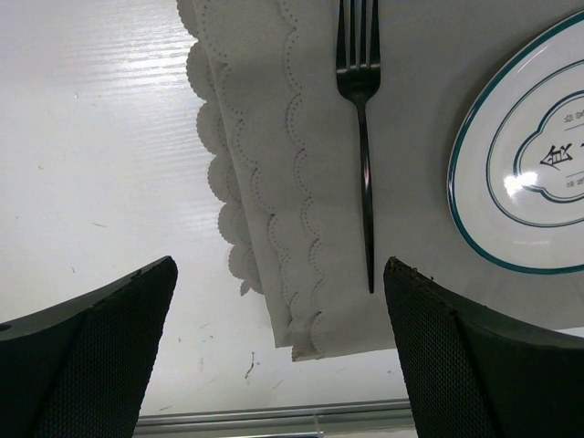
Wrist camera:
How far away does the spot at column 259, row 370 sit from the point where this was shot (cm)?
Estimated at 36.4cm.
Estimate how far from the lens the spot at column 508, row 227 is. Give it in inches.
I'd say 10.4in.
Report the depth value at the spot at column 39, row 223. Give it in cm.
Approximately 28.2cm.
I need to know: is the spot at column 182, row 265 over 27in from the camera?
no
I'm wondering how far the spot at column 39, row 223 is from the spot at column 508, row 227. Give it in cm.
About 36.2cm, straight-line.
